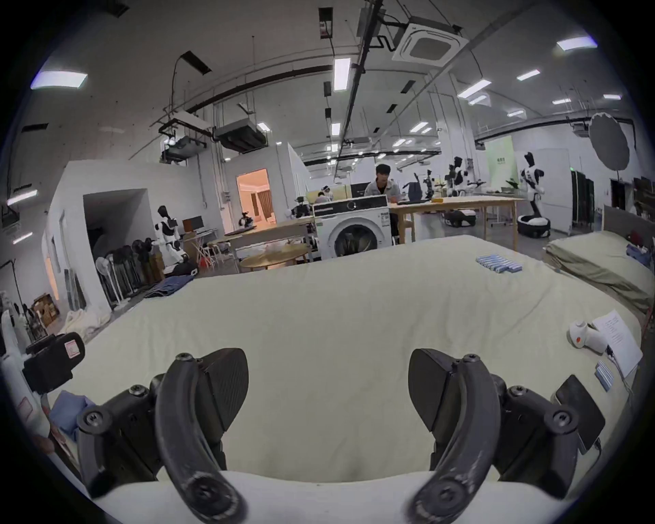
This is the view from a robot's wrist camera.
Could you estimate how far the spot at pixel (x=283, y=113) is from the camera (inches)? approximately 257.5 inches
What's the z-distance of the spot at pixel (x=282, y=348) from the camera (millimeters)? approximately 410 millimeters
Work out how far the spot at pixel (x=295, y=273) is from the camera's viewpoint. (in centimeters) approximately 89.2 centimeters
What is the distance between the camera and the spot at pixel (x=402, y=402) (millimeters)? approximately 238 millimeters
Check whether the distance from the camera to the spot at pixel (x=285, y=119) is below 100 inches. no
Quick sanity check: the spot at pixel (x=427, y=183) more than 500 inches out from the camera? no
